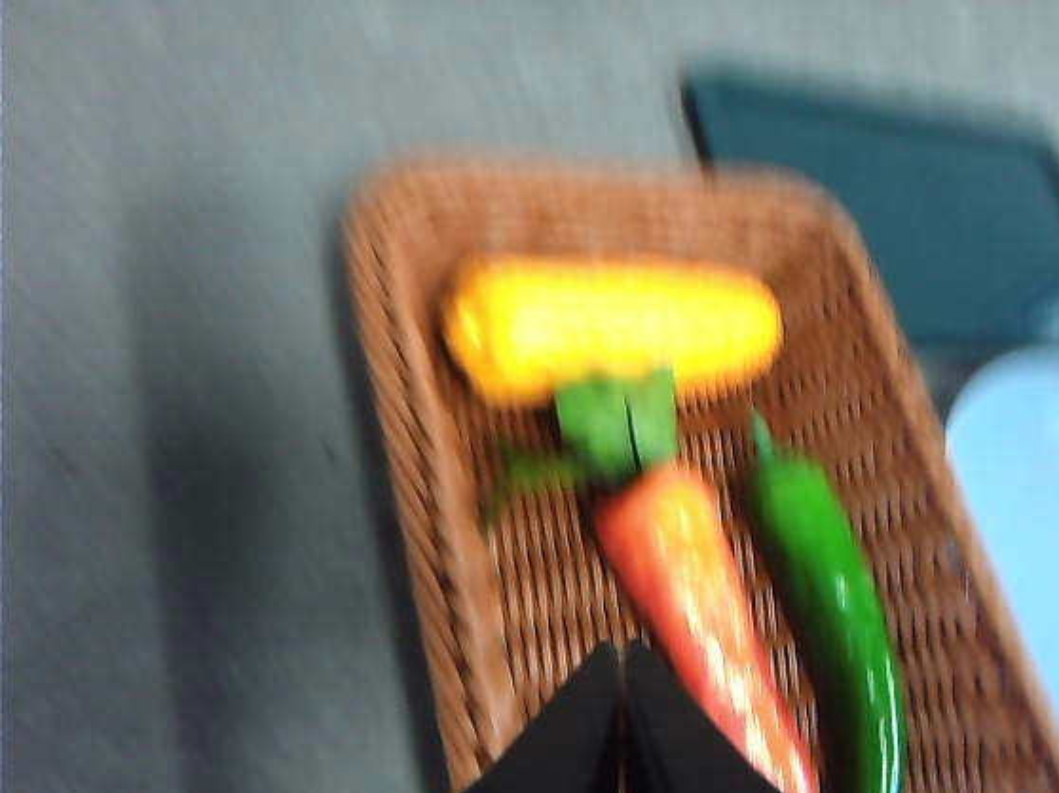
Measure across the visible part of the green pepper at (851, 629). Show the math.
True size ≈ 3.1 cm
Endpoints: (801, 642), (884, 622)
Size in the image = sqrt((884 - 801)^2 + (642 - 622)^2) = 85 px
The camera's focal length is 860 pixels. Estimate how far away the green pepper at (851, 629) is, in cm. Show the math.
Distance = focal length * true size / size in the image = 860 * 3.1 / 85 = 31.4 cm
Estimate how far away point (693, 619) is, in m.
0.274
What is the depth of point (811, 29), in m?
0.496
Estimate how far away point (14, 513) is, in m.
0.246
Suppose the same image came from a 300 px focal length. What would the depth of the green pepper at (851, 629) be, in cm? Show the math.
Distance = focal length * true size / size in the image = 300 * 3.1 / 85 = 10.9 cm
